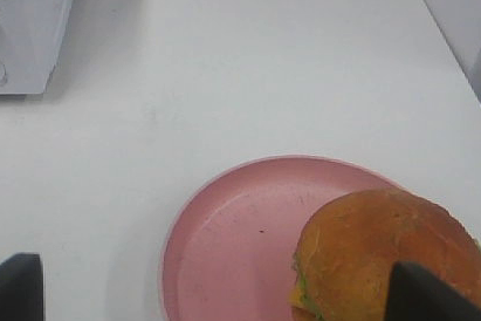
Question: Looking at the gripper, is the round pink plate at 233,286 off to its left or its right? Return JSON.
Answer: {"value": "right"}

Question: Give the distance from the end effector fingertips to the burger at 356,261. Answer in cm. Return JSON.
Answer: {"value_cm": 19.9}

Question: Report the depth value at the round pink plate at 233,286. Answer in cm. Return JSON.
Answer: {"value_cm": 39.6}

